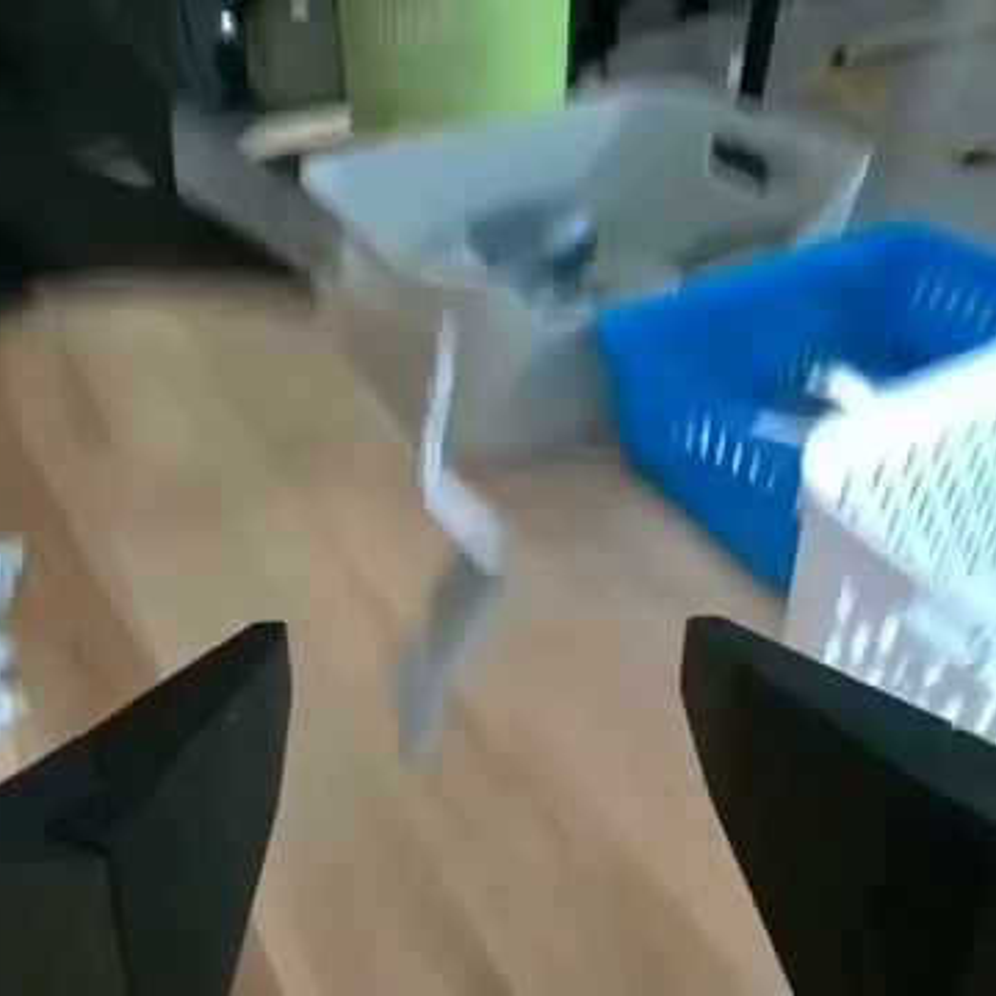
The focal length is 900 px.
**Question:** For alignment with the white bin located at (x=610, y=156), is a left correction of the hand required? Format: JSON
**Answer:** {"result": false}

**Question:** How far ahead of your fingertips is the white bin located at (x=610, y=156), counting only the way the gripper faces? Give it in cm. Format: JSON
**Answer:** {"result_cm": 36.8}

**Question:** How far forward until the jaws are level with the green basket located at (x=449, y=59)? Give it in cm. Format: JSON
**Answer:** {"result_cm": 34.3}

